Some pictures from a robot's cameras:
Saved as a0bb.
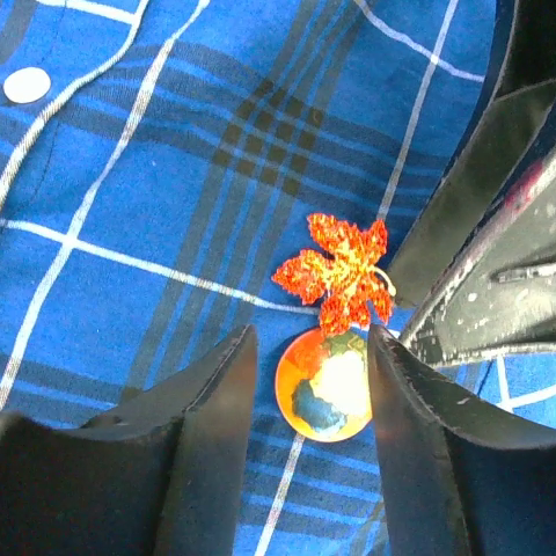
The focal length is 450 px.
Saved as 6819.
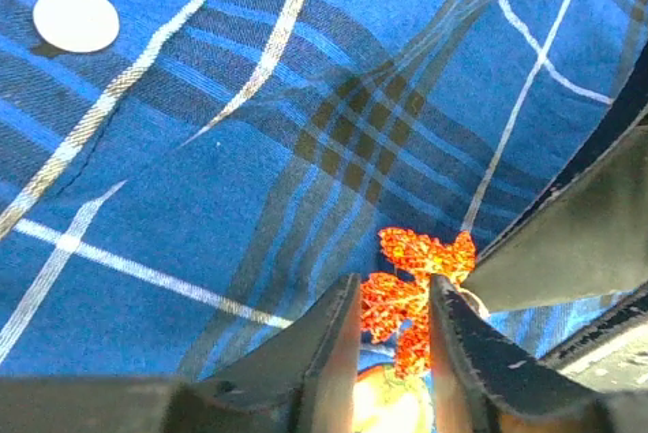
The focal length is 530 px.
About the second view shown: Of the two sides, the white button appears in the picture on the left.
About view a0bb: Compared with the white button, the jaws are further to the right in the image.
